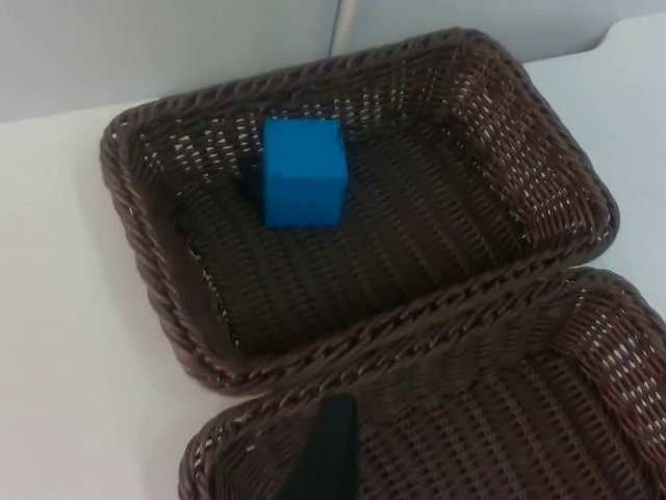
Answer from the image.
Operator: What depth would a depth sensor at the camera report for the surface at x=279, y=473? I need it in centimeters. Number only.
Robot: 36.2
Operator: Less than 18 centimeters from the camera: is that where the surface at x=445, y=403 is? (yes/no)
Robot: no
Operator: From this vantage point, how far off is the surface at x=263, y=326? I need it in centimeters. Number only.
Robot: 39.7
Operator: I'd like to know the distance between the surface at x=545, y=428 and the surface at x=263, y=326. I need it in centimeters. Number only.
Robot: 18.8
Operator: How much distance separates the camera from the surface at x=560, y=338? I need it in centimeters. Number only.
Robot: 42.1
Operator: Quick check: how far is the surface at x=445, y=403 from the surface at x=82, y=286? I need it in centimeters. Number only.
Robot: 24.1
Operator: Say the depth of the surface at x=545, y=428. I need it in centimeters. Number only.
Robot: 40.2
